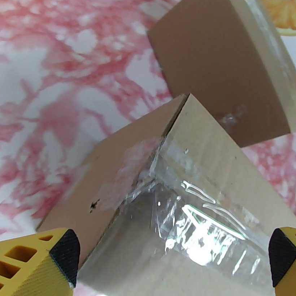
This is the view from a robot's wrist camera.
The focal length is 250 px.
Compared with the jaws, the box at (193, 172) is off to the right.
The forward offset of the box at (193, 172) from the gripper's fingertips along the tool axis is 0.053 m.
